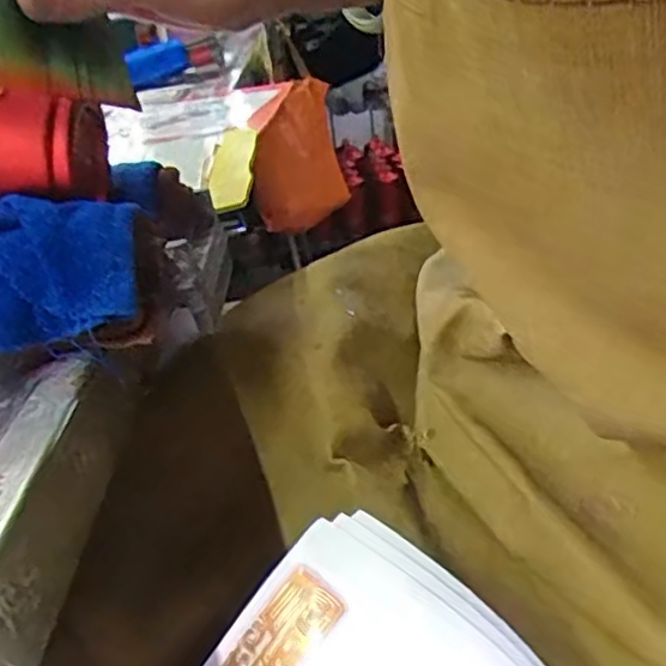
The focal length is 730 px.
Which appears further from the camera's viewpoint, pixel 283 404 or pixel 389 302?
pixel 389 302

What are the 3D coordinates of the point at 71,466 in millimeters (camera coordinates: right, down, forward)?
(-101, 51, 278)

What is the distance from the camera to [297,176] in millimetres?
1353

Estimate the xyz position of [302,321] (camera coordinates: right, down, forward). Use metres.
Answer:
(-0.018, -0.006, 0.435)

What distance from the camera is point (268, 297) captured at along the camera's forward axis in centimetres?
47.4

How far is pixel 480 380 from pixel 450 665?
0.128 m

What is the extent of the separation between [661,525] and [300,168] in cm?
115.7

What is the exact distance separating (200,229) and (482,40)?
271 mm

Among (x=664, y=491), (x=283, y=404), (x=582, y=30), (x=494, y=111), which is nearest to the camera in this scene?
(x=582, y=30)

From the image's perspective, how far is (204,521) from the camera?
1.312 ft

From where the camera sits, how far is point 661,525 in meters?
0.291

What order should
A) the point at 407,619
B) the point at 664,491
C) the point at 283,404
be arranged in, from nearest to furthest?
the point at 407,619, the point at 664,491, the point at 283,404

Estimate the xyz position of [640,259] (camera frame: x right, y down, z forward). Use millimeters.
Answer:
(79, -19, 186)

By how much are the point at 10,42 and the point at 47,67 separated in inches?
0.90

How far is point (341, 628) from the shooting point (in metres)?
0.261

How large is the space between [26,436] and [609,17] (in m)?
0.240

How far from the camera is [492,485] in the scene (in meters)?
0.330

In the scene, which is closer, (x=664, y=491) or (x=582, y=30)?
(x=582, y=30)

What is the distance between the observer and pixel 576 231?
200 mm

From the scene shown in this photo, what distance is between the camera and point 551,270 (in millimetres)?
229

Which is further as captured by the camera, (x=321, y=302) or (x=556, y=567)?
(x=321, y=302)

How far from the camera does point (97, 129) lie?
392mm

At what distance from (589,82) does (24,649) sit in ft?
0.725
